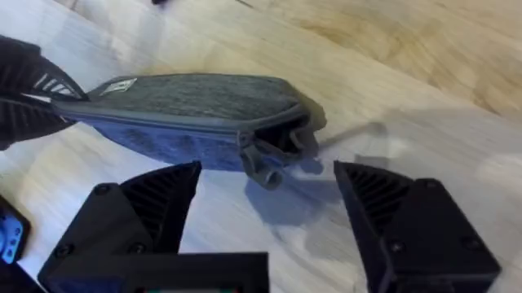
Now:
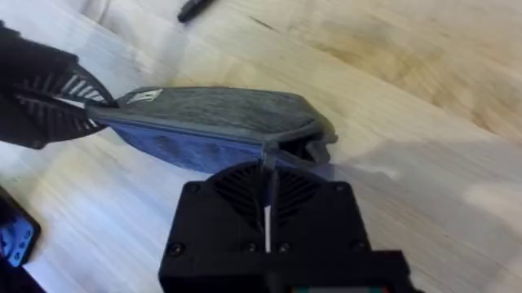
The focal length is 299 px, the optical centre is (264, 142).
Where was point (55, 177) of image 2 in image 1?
[39, 173]
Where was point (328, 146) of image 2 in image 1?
[316, 133]
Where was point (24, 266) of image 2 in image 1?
[18, 262]
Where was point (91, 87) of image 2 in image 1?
[56, 80]
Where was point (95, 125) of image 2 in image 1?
[65, 121]
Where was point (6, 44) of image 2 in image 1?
out of view
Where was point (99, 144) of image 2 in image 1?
[80, 138]
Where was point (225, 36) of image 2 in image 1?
[203, 17]
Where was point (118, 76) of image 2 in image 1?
[95, 66]
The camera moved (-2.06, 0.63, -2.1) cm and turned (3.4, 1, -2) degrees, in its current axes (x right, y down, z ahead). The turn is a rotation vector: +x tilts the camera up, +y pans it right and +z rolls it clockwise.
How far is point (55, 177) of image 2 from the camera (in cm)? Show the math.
Match in image 1: (39, 173)
Lens distortion: small
With the camera's turn undone = (39, 173) rotated by (-3.4, -1, 2) degrees = (28, 183)
Shift in x = 28 - 55 = -27 px
Pixels from centre = 28 - 264 = -236 px
Depth = (focal length · move right - pixels from centre · move ahead) / shift = (299 · (-2.06) - (-236) · (-2.1)) / (-27) = (-615.94 - 495.6) / (-27) = -1111.54 / (-27) = 41.2 cm
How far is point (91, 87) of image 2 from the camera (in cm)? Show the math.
Match in image 1: (56, 80)
Lens distortion: small
With the camera's turn undone = (56, 80) rotated by (-3.4, -1, 2) degrees = (53, 90)
Shift in x = 53 - 91 = -38 px
Pixels from centre = 53 - 264 = -211 px
Depth = (focal length · move right - pixels from centre · move ahead) / shift = (299 · (-2.06) - (-211) · (-2.1)) / (-38) = (-615.94 - 443.1) / (-38) = -1059.04 / (-38) = 27.9 cm
